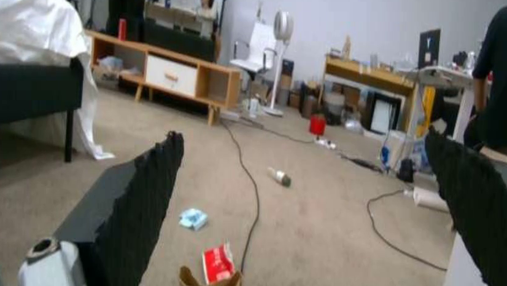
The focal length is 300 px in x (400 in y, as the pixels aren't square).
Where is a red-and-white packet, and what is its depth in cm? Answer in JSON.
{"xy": [217, 259], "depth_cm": 92.0}
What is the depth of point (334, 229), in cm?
138.8
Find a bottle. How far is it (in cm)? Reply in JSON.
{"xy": [278, 176], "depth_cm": 172.3}
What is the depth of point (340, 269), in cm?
110.9
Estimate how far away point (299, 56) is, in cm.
522.1
